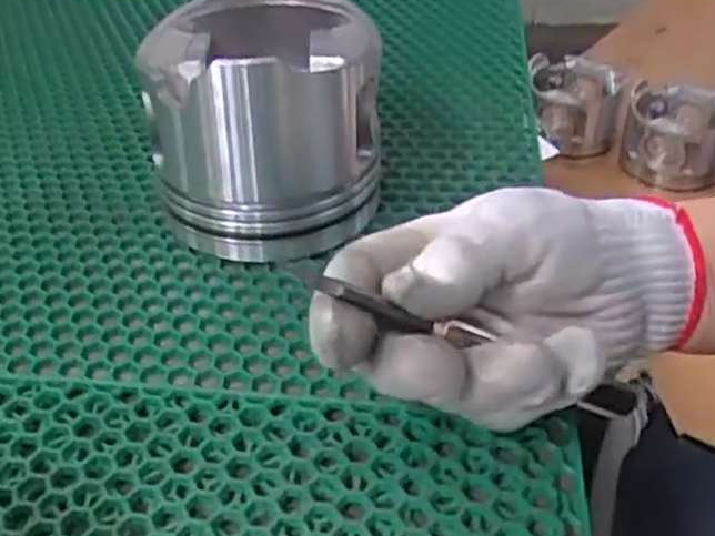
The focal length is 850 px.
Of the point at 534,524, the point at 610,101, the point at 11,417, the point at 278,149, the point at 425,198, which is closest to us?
the point at 534,524

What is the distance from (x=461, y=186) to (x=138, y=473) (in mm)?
240

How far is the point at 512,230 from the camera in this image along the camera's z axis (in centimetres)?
29.2

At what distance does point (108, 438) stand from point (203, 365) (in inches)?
2.04

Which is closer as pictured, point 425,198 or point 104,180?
point 104,180

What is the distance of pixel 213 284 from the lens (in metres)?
0.39

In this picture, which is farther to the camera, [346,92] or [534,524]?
[346,92]

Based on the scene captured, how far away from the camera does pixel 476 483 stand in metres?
0.30

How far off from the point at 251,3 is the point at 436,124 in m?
0.13

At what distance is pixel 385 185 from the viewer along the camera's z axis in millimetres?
460

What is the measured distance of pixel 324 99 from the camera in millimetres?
370

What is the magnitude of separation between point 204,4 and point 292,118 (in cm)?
12.1

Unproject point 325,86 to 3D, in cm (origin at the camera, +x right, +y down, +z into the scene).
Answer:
(-1.4, -7.9, 36.8)

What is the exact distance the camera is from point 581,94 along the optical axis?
3.477 ft

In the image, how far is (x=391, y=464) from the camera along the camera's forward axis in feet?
1.02

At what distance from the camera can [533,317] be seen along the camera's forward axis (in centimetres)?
31.4

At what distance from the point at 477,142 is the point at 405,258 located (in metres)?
0.22

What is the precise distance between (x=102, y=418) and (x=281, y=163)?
135 millimetres

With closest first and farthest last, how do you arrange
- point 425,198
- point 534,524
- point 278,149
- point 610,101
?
point 534,524, point 278,149, point 425,198, point 610,101

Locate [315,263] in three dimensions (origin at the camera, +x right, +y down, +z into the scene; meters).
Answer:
(-0.020, -0.002, 0.402)

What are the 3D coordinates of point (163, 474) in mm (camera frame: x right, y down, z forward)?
(-70, 75, 304)

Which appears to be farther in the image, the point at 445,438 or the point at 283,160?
the point at 283,160

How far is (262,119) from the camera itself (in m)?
0.36
